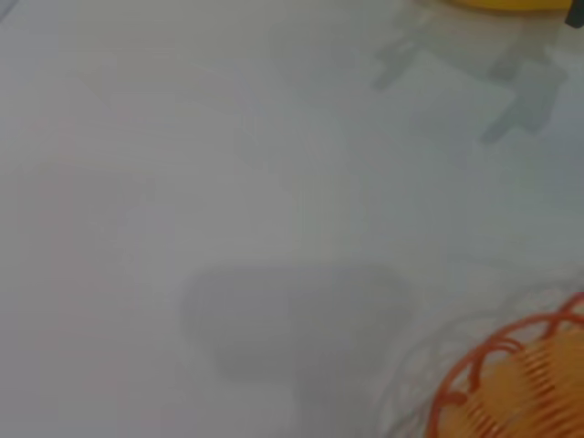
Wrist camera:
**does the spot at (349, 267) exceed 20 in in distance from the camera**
nope

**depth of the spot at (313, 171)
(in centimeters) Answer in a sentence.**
From the viewpoint of this photo, the spot at (313, 171) is 31.9 cm away.

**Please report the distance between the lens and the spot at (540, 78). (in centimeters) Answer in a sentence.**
From the viewpoint of this photo, the spot at (540, 78) is 33.7 cm away.

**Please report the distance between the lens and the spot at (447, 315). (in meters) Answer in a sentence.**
In this image, the depth of the spot at (447, 315) is roughly 0.263 m.

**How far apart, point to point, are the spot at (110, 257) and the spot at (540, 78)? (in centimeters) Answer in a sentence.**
The straight-line distance between the spot at (110, 257) and the spot at (540, 78) is 27.1 cm.

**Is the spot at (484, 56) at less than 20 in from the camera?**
yep

